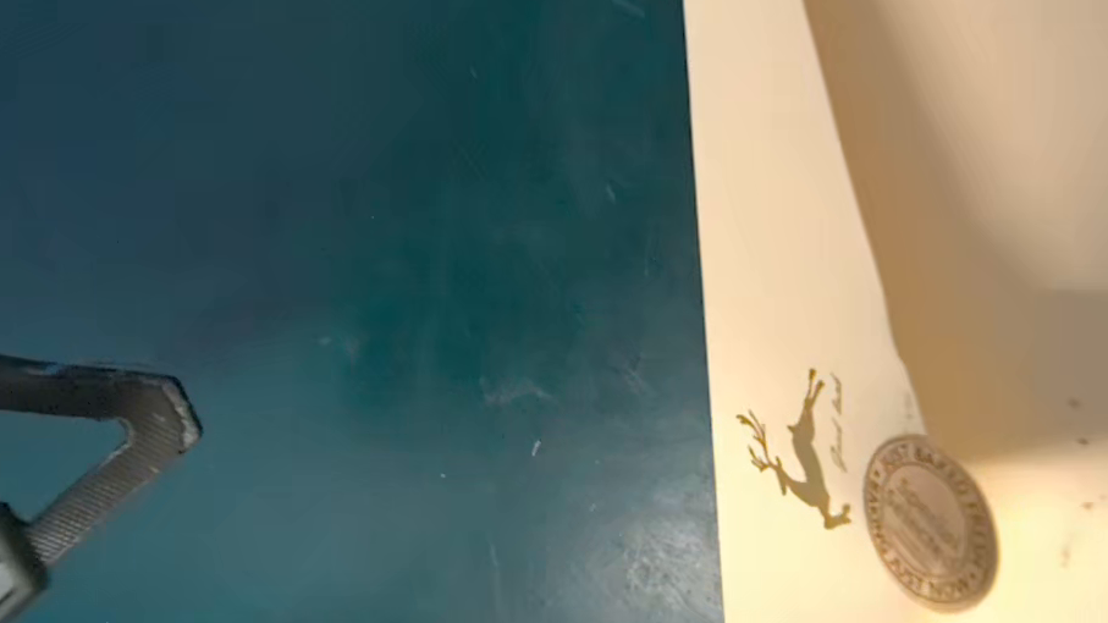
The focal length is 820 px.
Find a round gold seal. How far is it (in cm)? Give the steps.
Pixel: (925, 505)
Endpoints: (889, 441), (970, 605)
Apparent span = sqrt((970 - 889)^2 + (605 - 441)^2) = 183 px
Actual span ≈ 3.1 cm
Distance from the camera = focal length * actual span / apparent span = 820 * 3.1 / 183 = 13.9 cm
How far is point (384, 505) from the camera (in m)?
0.219
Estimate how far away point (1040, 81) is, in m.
0.120
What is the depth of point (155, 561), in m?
0.290
